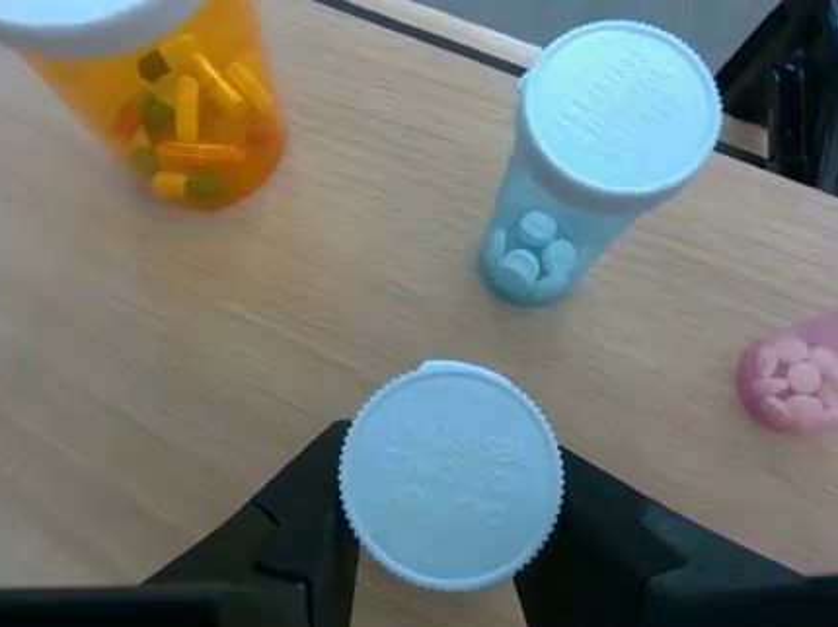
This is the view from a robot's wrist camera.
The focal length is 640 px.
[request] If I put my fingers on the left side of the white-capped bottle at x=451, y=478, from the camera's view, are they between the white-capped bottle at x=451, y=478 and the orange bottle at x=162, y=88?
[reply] yes
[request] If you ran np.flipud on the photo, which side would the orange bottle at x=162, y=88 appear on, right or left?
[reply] left
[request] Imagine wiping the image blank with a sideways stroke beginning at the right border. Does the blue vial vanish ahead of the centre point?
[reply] yes
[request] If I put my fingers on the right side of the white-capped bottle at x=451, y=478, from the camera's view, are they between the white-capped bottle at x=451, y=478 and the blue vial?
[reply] yes
